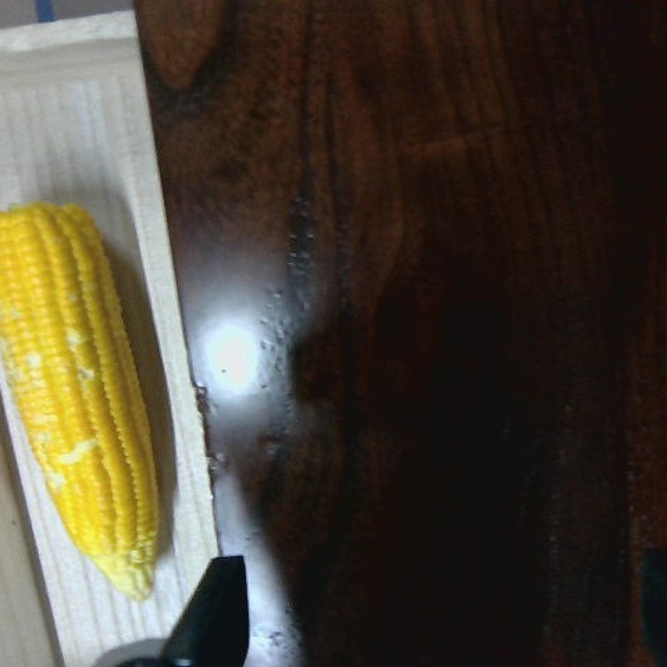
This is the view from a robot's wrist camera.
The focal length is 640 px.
What is the current distance between the fingertips and the corn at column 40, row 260? About 0.195 m.
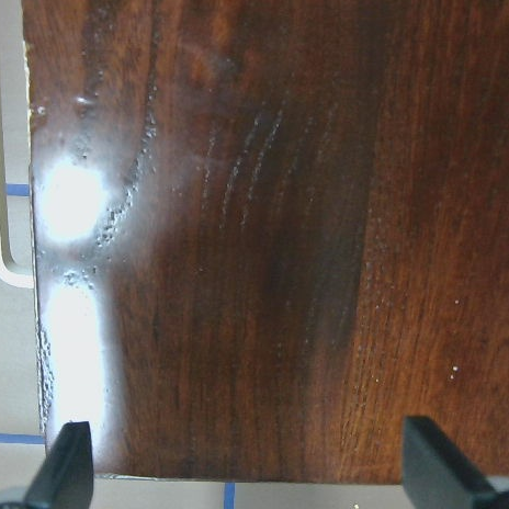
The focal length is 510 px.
What is the current distance between the fingertips and the white handle? About 0.168 m.
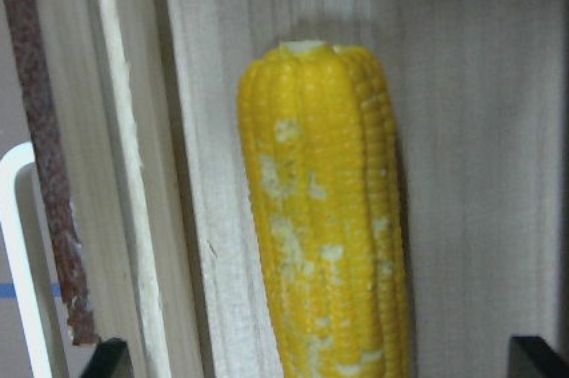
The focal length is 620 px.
What is the current distance between the fingertips and the corn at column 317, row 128? About 0.065 m.
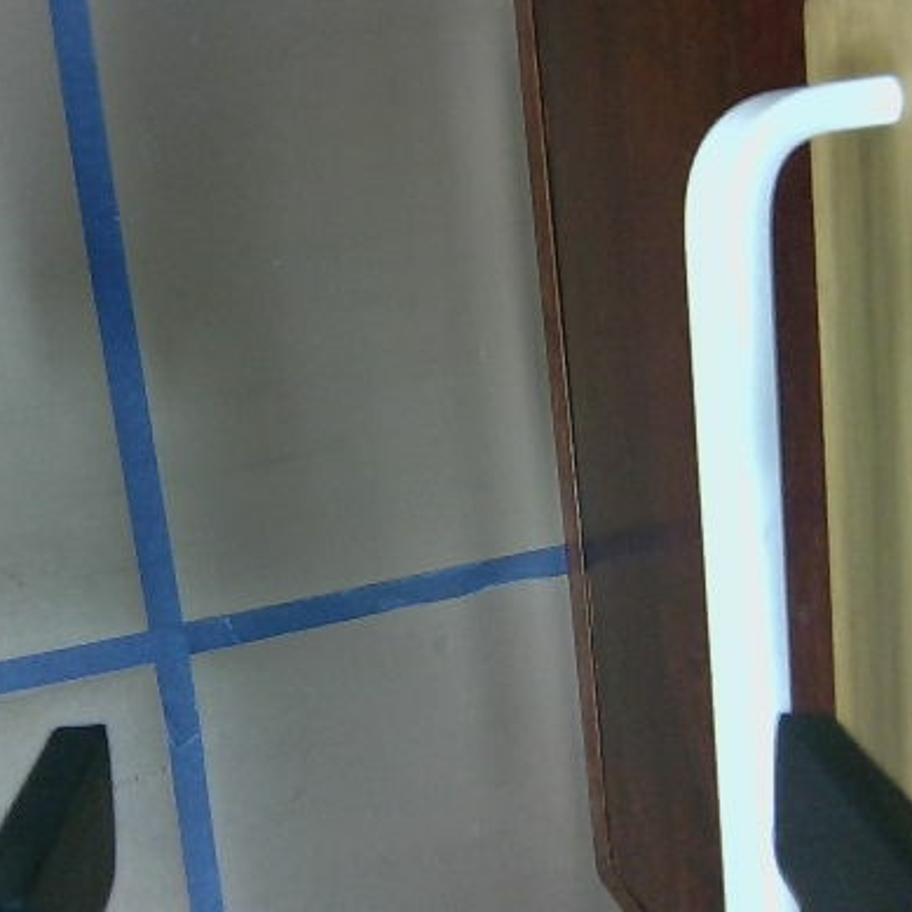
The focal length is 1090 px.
What is the current distance between the fingertips and the white handle? About 0.099 m.
